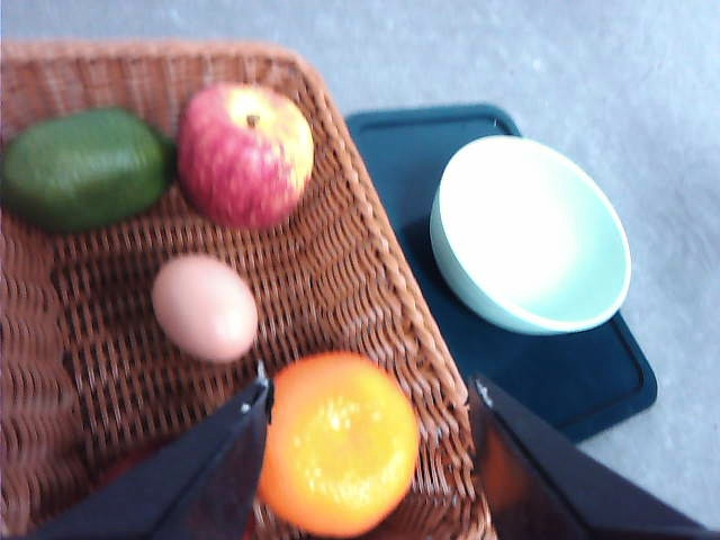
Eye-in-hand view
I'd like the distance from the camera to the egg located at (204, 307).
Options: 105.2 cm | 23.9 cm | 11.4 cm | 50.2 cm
23.9 cm
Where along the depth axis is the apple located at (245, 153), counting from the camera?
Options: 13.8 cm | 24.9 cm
24.9 cm
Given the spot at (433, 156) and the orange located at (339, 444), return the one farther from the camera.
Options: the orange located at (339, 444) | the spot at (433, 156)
the spot at (433, 156)
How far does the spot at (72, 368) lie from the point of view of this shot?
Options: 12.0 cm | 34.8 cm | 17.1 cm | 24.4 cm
24.4 cm
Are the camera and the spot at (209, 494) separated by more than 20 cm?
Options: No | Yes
No
